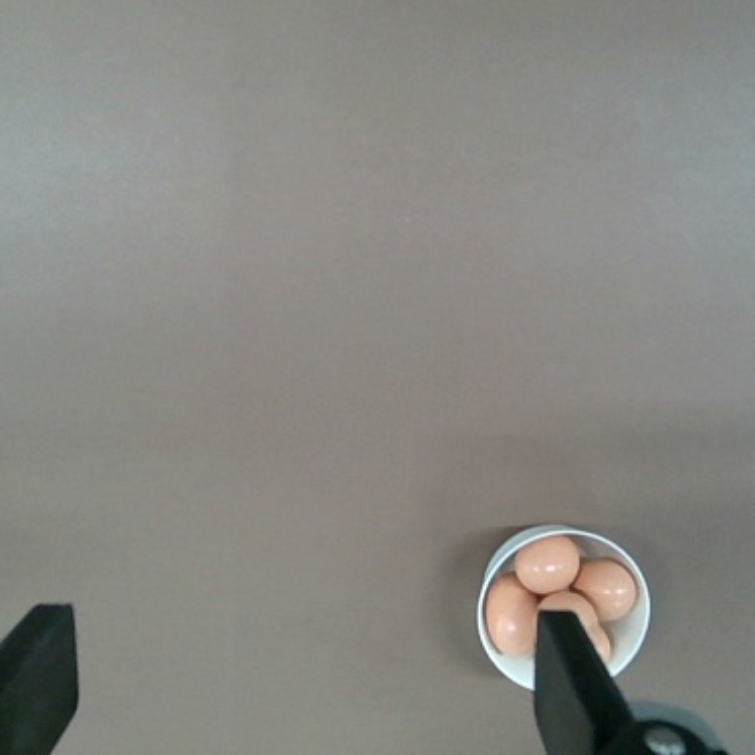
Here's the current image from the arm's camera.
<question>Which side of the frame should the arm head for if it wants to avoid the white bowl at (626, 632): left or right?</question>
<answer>left</answer>
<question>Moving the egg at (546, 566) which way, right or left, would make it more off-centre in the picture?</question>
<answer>right</answer>
